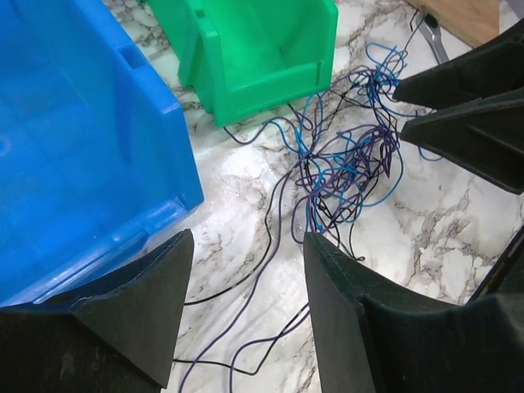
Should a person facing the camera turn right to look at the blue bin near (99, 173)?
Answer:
Yes.
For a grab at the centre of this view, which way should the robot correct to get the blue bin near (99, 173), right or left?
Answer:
Left.
